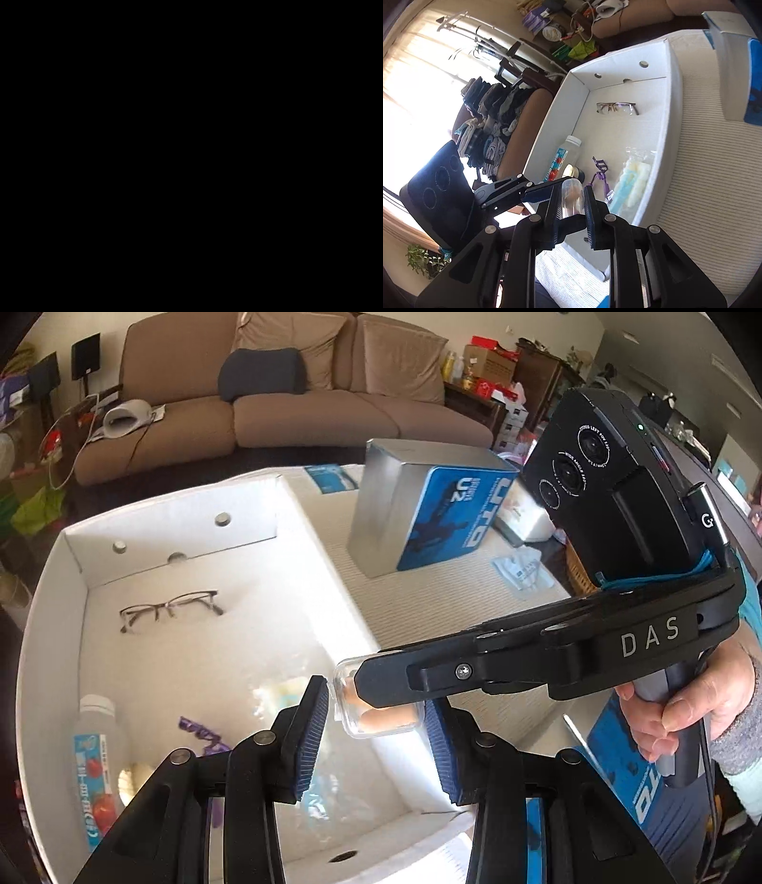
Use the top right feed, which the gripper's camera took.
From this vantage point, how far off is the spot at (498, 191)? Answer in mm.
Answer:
154 mm
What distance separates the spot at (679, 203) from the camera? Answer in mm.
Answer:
175 mm
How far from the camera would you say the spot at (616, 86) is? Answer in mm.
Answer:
361 mm
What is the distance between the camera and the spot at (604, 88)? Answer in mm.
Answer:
397 mm
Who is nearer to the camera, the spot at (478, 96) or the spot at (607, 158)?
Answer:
the spot at (607, 158)
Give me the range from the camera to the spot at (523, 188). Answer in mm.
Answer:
153 mm
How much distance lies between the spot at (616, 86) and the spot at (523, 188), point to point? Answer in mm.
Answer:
353 mm
